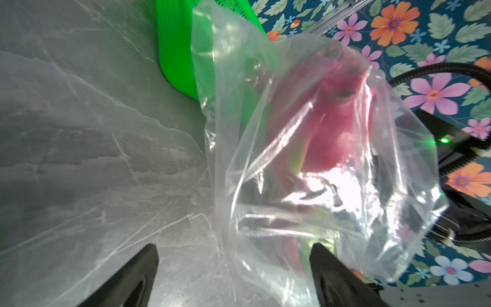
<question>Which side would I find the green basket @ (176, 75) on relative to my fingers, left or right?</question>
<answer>left</answer>
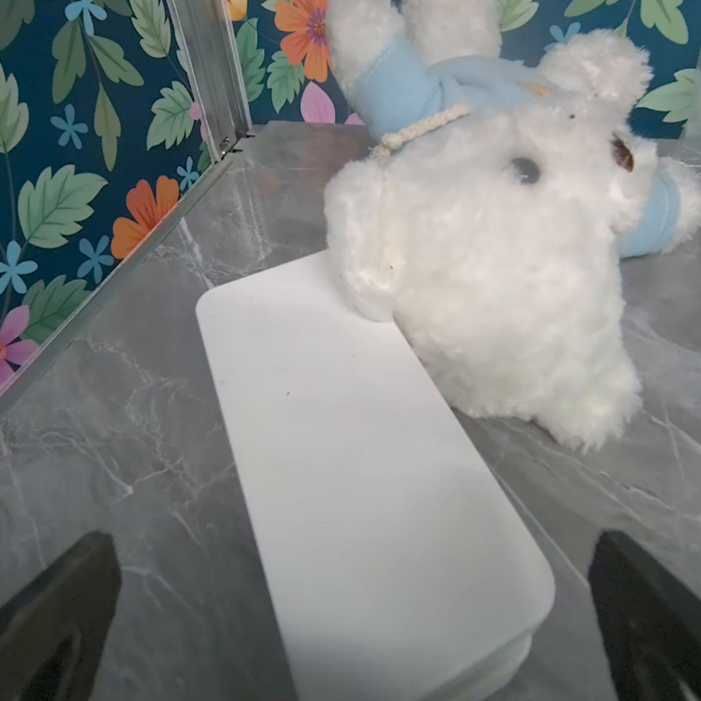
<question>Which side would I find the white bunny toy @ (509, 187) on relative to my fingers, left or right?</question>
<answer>right</answer>
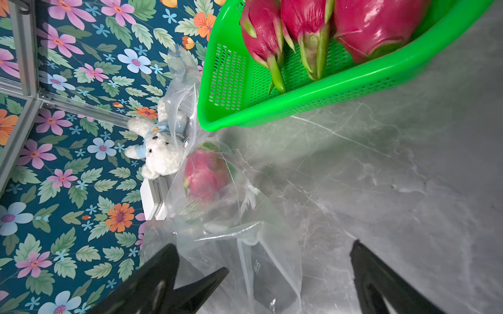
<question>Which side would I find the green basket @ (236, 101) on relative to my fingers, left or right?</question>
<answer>left</answer>
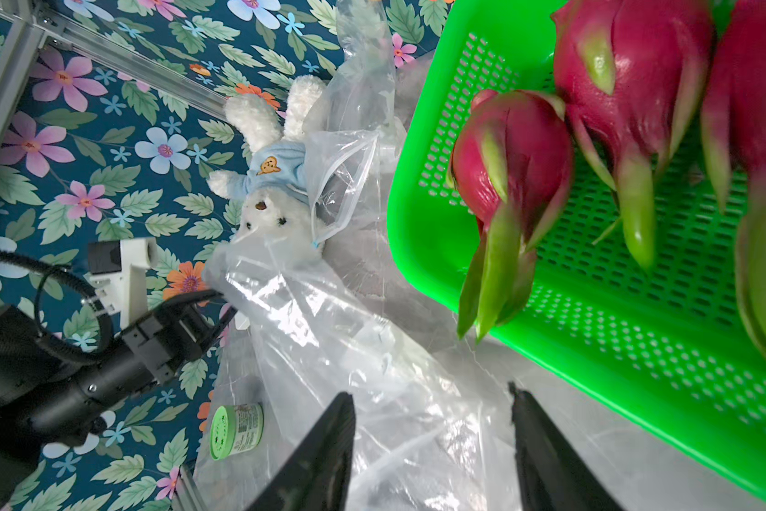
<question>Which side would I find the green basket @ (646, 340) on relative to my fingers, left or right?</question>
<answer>right</answer>
